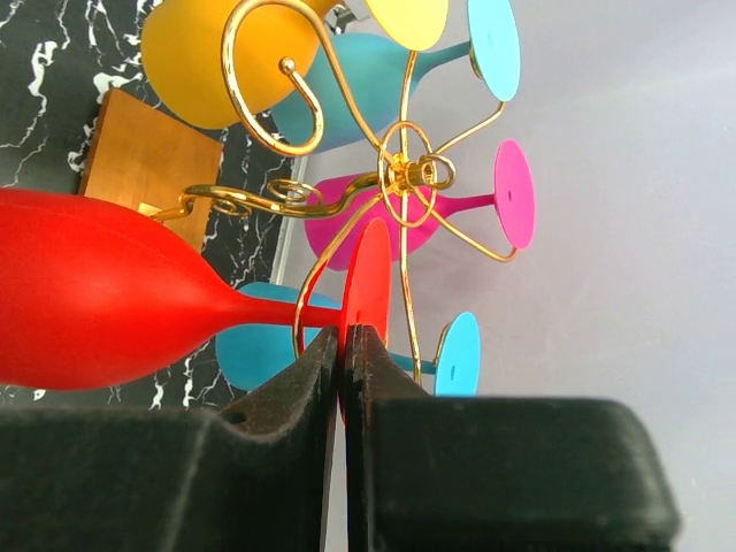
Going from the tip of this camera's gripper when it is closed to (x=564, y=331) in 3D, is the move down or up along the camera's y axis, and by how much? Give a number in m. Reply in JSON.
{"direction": "down", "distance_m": 0.028}

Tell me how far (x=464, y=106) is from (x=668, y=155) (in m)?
0.228

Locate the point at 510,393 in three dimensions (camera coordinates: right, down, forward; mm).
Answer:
(126, 101, 403)

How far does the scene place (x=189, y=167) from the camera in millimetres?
463

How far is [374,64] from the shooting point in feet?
0.993

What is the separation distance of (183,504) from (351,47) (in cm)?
33.2

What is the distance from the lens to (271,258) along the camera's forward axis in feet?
1.904

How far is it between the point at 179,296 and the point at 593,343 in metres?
0.333

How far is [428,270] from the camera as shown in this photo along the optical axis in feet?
1.612

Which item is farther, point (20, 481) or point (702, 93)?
point (702, 93)

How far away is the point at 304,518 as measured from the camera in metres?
0.070

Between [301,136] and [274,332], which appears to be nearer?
[274,332]

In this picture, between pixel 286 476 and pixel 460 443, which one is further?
pixel 286 476

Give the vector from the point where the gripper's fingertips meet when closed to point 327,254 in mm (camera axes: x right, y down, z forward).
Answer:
(-8, -26, 22)

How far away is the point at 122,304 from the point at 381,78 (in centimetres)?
23.2

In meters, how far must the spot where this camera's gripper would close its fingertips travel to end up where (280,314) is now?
0.029

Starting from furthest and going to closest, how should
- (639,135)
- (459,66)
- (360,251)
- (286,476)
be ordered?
(459,66)
(639,135)
(360,251)
(286,476)

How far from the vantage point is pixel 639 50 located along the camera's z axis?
418 millimetres

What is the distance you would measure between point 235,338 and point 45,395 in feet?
0.677

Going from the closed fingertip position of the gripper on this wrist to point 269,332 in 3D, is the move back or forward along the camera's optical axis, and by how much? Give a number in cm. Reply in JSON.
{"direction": "forward", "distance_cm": 14.8}

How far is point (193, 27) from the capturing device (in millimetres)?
241

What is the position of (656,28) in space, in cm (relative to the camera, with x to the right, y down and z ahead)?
(26.7, -23.5, 41.6)

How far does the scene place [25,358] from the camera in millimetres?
145

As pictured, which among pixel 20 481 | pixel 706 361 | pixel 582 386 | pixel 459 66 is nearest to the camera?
pixel 20 481

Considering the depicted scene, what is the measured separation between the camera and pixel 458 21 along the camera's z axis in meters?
0.583

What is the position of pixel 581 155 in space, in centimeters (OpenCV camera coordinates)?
(19.9, -11.7, 42.2)
